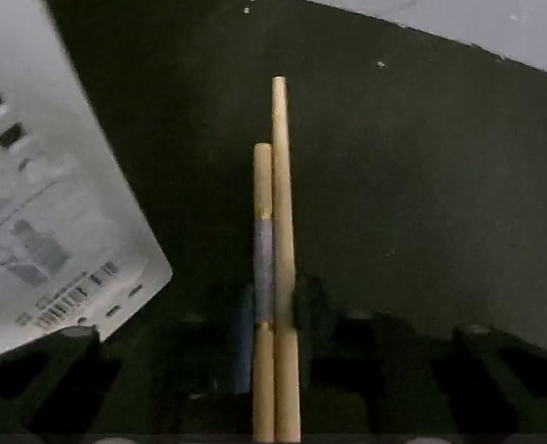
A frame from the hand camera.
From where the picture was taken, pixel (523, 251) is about 17.5 cm away.
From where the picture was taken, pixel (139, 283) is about 16.1 cm away.
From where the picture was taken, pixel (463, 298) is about 16.9 cm away.
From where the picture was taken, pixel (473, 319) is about 16.5 cm away.
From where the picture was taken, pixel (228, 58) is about 21.9 cm away.
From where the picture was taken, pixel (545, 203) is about 18.3 cm away.
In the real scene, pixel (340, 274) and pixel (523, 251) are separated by 6.5 cm, point to point.
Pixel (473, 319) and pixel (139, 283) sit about 10.6 cm from each other.
